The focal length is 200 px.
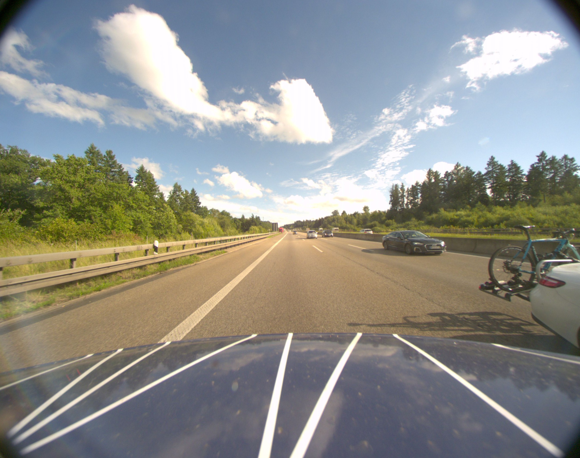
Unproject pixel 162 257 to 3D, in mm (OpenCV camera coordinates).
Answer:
(-5381, 1075, 8503)

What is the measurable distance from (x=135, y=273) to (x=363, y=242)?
20.8 metres

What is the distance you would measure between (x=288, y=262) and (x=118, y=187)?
142ft

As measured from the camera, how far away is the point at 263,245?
23.7 meters

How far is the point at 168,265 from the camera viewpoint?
9.02 meters

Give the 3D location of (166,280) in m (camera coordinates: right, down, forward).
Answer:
(-4.48, 1.78, 7.32)

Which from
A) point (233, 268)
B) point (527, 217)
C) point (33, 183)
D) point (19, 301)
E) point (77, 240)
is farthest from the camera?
point (527, 217)

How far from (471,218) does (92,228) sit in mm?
97036

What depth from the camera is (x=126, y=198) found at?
150 feet

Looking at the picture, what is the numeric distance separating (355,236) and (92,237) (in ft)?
103

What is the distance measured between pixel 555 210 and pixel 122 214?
9711cm

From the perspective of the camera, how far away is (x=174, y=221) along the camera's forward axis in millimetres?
69603

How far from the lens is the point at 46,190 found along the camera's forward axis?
38018 millimetres

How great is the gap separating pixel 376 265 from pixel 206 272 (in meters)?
7.39

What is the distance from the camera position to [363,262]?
397 inches

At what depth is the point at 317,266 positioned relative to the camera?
9.22 meters

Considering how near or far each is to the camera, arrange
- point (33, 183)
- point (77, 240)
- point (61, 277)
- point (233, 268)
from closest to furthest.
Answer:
point (61, 277), point (233, 268), point (77, 240), point (33, 183)

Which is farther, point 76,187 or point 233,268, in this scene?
point 76,187

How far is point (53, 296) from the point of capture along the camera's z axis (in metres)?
5.06

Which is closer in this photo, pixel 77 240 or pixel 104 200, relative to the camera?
pixel 77 240

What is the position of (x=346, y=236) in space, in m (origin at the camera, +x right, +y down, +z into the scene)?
(10.44, 0.94, 38.67)

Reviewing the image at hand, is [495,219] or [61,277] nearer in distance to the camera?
[61,277]

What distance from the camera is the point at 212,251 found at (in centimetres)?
1442
